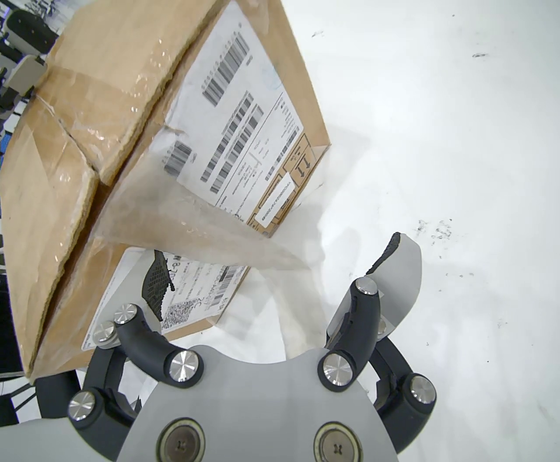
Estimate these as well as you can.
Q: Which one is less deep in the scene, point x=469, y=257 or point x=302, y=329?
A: point x=469, y=257
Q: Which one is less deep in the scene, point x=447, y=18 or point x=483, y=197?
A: point x=483, y=197
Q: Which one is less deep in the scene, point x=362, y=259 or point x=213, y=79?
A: point x=213, y=79
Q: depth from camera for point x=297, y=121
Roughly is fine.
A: 15 cm
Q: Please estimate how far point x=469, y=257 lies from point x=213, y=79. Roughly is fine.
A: 21 cm
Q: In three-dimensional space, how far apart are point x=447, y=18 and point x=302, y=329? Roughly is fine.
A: 34 cm
